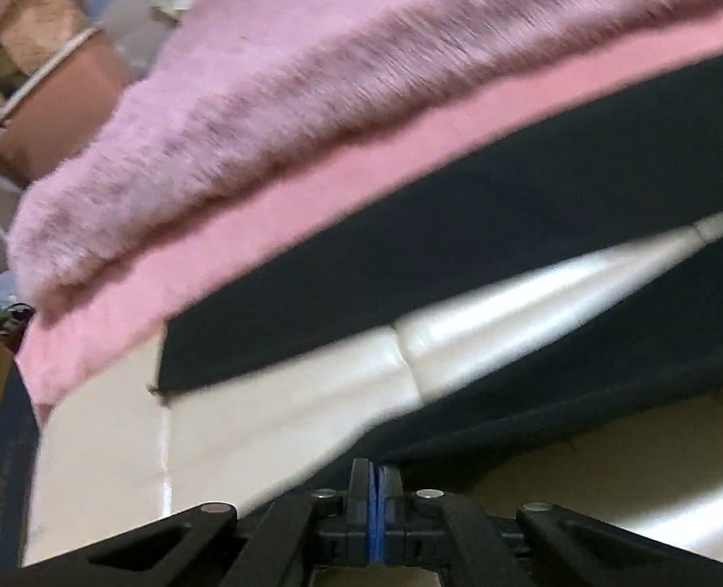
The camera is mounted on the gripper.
### When you look at this photo, can you tell me which of the two, the spot at column 298, row 427 or the spot at column 480, row 175, is positioned farther away from the camera that took it?
spot at column 480, row 175

### Compare the spot at column 373, row 51 with the spot at column 422, row 558: which one is closer to the camera?
spot at column 422, row 558

### Looking from the camera, how much further away is the spot at column 207, row 183 than the spot at column 651, row 241 in centimetres? Leave out the unit.
17.2

### What's the depth to the spot at column 560, row 12 in centimetres? Leave out the unit.
38.6

### Between the spot at column 480, row 175 and the spot at column 298, row 427, what's the distance in centimetres? Leave out the unit.
22.6

### What's the length of the vector from the spot at column 373, row 51 to the spot at column 422, row 558 in centimetres? Leave out the unit.
41.3

### Length of the straight line joining the spot at column 560, row 12 and the spot at column 207, row 183 in centimetres? Leave out the unit.
36.4

